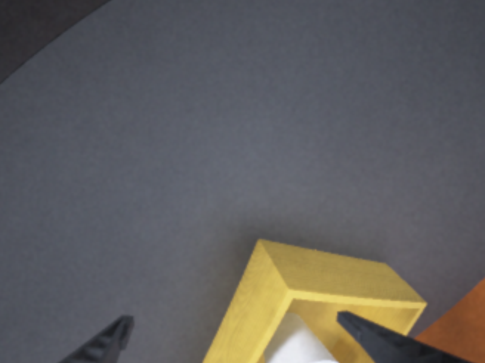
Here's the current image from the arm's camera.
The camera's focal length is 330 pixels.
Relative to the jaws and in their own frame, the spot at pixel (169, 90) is 35 mm left, 122 mm up and 127 mm forward.
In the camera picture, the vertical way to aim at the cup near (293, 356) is down.
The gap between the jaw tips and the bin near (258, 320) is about 147 mm.
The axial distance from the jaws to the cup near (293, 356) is 136 mm.
